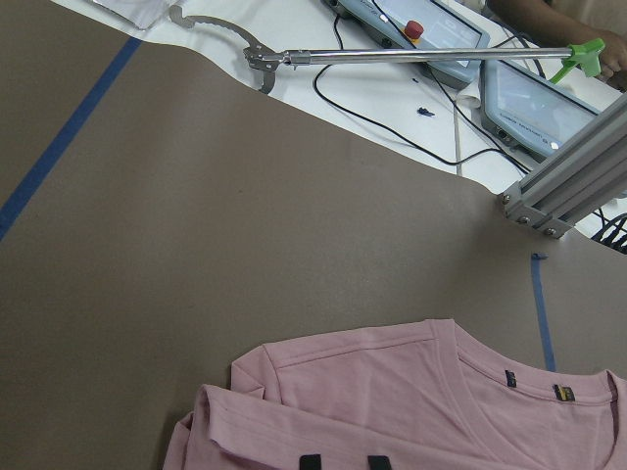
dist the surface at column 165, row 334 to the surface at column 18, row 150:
151 mm
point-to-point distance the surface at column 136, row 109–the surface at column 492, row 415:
339 mm
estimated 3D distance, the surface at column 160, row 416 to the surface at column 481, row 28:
899 mm
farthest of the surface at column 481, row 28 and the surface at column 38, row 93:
the surface at column 481, row 28
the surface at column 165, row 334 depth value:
261 mm
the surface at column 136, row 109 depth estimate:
339 mm
